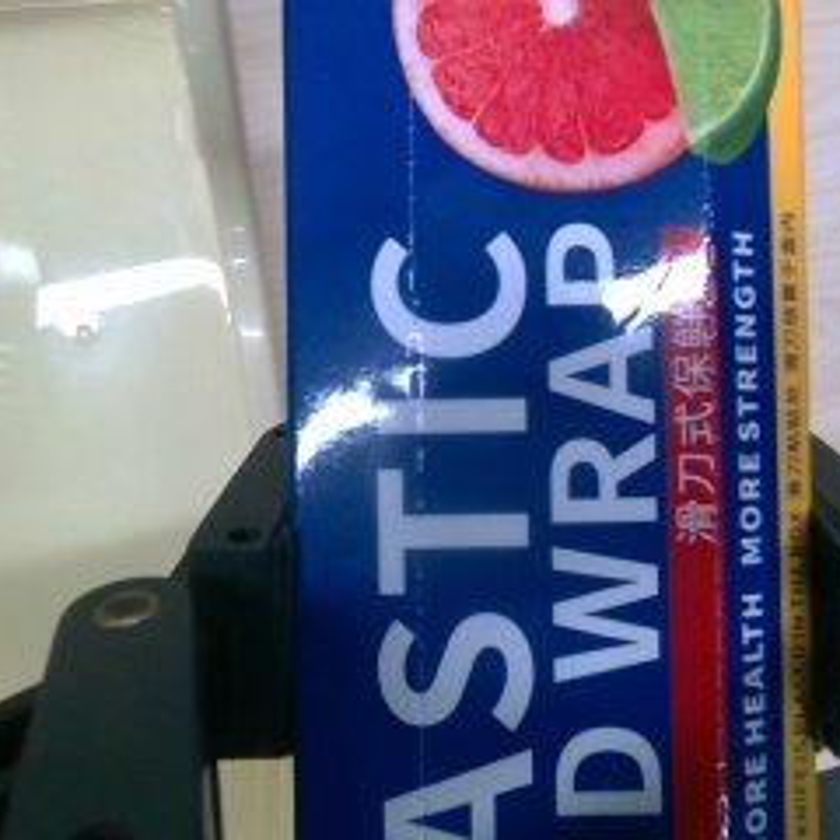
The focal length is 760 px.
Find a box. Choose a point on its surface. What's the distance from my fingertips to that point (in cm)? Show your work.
Where the fingertips would meet: at (520, 470), depth ~ 11.4 cm
Box: at (551, 201), depth ~ 7.8 cm
Ahead = object depth - fingertip depth = 7.8 - 11.4 = -3.6 cm
Right of the fingertips ~ 0.0 cm
Down from the fingertips ~ -3.0 cm
Total distance = sqrt(ahead**2 + right**2 + down**2) = sqrt((-3.6)**2 + 0.0**2 + (-3.0)**2) = 4.7 cm
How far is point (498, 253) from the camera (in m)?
0.078
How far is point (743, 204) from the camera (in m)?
0.079
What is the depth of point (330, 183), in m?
0.077
